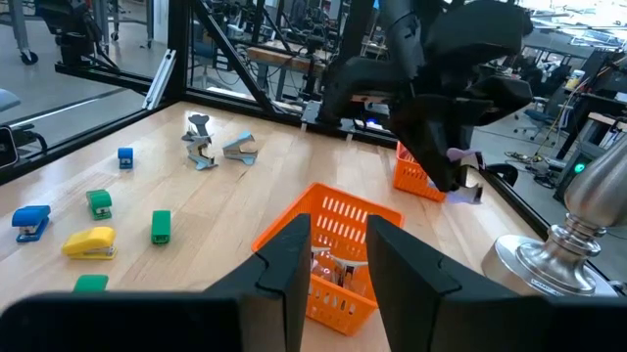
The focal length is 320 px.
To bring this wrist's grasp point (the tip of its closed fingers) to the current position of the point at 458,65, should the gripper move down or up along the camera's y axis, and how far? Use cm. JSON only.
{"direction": "up", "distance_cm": 10.7}

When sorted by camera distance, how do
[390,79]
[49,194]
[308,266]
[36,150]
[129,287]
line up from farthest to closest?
[36,150] → [49,194] → [129,287] → [390,79] → [308,266]

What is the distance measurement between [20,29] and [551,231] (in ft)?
12.781

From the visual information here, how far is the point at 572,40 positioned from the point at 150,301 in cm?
458.0

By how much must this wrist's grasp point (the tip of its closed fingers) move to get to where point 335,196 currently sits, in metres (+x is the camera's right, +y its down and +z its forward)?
(0.017, 0.006, 0.266)

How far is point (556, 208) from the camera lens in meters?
2.917

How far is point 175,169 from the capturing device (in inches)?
17.71

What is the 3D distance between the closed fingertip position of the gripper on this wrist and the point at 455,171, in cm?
18.4

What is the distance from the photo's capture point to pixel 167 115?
0.627m

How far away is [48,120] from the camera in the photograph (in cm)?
202.1

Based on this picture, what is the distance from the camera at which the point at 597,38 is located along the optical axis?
10.582 ft

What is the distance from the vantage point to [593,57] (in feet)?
10.334

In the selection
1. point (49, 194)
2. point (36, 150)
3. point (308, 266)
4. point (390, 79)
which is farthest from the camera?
point (36, 150)

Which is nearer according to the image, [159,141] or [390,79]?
[390,79]

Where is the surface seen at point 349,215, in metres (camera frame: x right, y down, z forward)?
(0.044, 0.047, 0.374)

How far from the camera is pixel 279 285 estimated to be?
0.196 ft

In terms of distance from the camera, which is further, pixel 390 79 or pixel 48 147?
pixel 48 147

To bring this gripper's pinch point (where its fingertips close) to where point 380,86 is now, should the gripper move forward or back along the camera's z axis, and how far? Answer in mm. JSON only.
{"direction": "forward", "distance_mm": 127}

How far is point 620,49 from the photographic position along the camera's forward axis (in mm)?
2963

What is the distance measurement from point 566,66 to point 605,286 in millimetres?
4102

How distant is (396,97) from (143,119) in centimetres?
50.3

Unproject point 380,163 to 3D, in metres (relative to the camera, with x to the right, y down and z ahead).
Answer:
(0.139, -0.024, 0.640)

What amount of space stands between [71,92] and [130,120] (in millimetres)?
2564

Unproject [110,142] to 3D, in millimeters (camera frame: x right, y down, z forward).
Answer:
(-308, -51, 481)

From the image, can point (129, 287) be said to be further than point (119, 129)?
No

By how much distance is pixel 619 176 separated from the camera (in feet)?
0.991

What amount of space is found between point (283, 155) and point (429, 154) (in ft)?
1.128
